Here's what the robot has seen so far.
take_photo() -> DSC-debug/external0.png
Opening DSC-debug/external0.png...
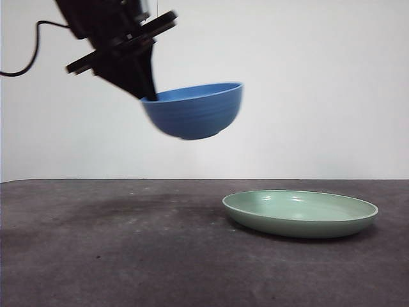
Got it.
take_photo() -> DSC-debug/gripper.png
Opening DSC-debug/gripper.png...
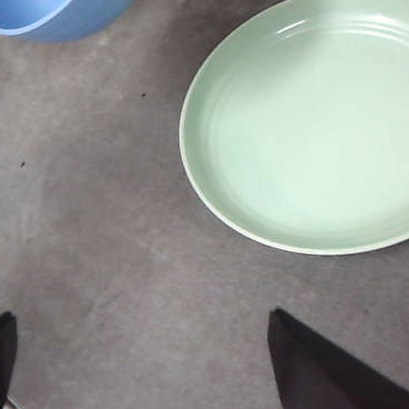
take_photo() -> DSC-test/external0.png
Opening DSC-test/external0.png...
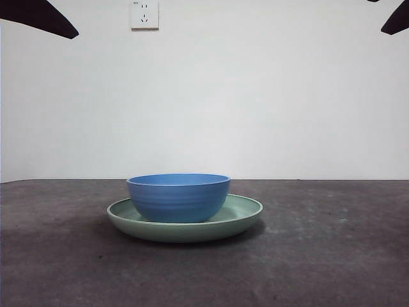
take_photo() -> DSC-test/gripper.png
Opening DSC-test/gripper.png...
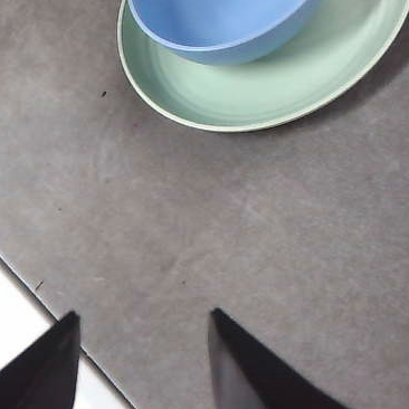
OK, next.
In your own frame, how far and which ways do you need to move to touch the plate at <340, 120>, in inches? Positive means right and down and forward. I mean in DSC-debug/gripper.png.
+5.3, -0.1, +9.5
